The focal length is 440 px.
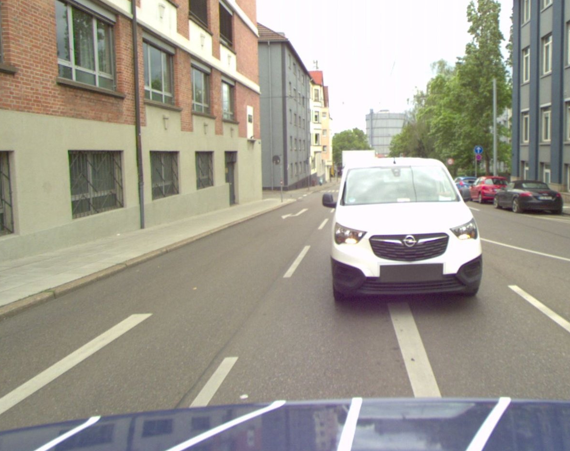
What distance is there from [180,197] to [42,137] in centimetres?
710

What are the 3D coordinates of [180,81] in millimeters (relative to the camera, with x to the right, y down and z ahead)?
(-3689, -5342, 16520)

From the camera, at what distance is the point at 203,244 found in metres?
12.1

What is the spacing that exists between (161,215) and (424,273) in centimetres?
1195

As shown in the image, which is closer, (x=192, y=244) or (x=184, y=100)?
(x=192, y=244)

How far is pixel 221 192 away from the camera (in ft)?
69.6

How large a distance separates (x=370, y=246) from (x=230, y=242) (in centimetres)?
800

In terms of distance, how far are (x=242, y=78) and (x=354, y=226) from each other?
2140 centimetres

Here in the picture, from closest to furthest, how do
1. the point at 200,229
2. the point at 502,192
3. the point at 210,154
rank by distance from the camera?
the point at 200,229, the point at 502,192, the point at 210,154

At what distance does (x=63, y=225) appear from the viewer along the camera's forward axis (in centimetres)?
1054

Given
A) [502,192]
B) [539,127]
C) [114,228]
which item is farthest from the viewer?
[539,127]

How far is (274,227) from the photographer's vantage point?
1512 centimetres

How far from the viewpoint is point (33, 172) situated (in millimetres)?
9584

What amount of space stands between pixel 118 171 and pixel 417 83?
54251mm

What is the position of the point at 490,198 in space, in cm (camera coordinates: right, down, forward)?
(1065, -137, 2109)

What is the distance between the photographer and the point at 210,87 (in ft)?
65.5

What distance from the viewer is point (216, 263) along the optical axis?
31.2ft

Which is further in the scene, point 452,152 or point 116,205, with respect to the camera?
point 452,152

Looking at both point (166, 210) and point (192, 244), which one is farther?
point (166, 210)

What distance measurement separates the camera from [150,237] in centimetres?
1315

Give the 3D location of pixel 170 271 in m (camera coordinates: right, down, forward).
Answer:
(-2.07, 0.83, 8.93)

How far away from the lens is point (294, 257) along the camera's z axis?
942 centimetres

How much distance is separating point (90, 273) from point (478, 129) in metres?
36.4
